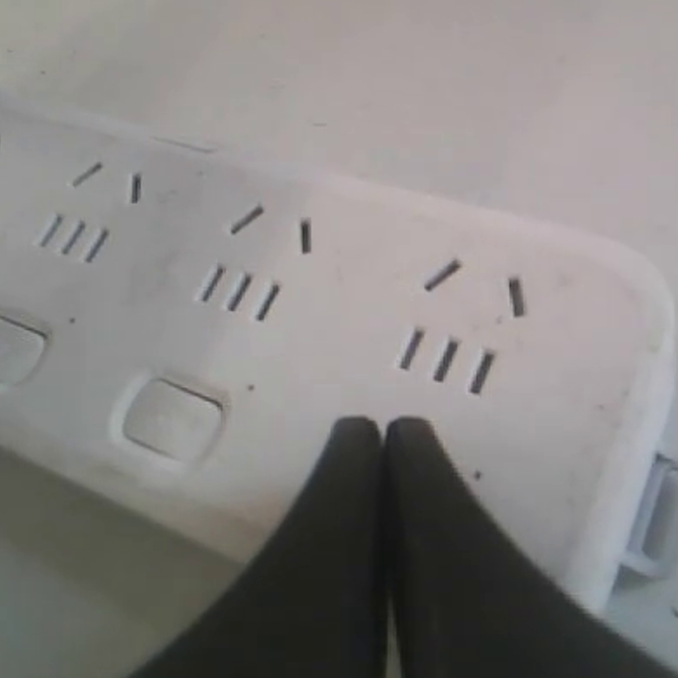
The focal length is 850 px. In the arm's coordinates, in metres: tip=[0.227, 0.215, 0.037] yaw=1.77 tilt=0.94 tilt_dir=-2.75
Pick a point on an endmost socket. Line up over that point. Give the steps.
Endmost socket: at (465, 339)
Where the gripper would land: (406, 552)
Offset right in the image ≈ 0.016 m
Offset up in the image ≈ 0.021 m
Image right, in the arm's axes = (cos(yaw), sin(yaw)) = (cos(1.77), sin(1.77)) = (-0.198, 0.980)
Image up, in the arm's axes = (-sin(yaw), cos(yaw)) = (-0.980, -0.198)
Move = offset right · image right + offset up · image up = 0.016 · (-0.198, 0.980) + 0.021 · (-0.980, -0.198) = (-0.024, 0.012) m
Goal = tip + move = (0.227, 0.215) + (-0.024, 0.012) = (0.203, 0.227) m
Distance to move = √((-0.024)² + 0.012²) = 0.027 m
Lined up to begin with (within 0.02 m)? 0.027 ≥ 0.02, so no
